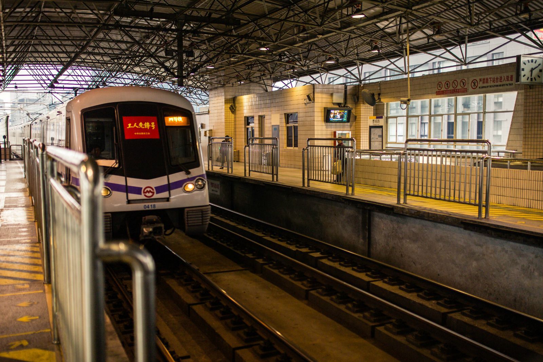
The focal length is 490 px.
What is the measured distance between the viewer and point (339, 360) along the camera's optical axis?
594cm

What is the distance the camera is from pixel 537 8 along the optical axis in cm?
1605

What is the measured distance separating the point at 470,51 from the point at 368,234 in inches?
1032

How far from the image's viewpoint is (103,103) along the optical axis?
845 centimetres

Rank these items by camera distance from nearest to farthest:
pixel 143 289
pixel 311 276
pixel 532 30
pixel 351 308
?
pixel 143 289 < pixel 351 308 < pixel 311 276 < pixel 532 30

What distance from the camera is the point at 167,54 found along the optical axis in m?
18.0

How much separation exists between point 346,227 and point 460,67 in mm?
20339

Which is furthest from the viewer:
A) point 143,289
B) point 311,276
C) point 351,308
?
point 311,276

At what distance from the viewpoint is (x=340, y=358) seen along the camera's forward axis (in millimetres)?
5965

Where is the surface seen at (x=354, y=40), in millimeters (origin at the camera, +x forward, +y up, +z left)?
(23641, 6797, -4024)

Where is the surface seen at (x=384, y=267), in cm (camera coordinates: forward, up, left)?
(880, -156, -203)

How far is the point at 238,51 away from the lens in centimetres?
2342

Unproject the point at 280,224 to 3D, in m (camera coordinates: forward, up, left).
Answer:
(13.72, -1.21, -0.24)

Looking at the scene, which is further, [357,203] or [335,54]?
[335,54]

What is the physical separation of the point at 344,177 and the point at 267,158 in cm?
347

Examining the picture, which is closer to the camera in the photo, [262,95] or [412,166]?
[412,166]

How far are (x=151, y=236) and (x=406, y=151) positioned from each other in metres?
4.98

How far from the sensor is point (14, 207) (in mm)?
10445

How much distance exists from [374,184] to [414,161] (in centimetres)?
312

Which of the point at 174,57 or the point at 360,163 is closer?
the point at 360,163

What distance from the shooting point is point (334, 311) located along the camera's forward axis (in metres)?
7.26

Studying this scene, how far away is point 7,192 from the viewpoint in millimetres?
13094

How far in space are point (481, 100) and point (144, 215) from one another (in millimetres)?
18413
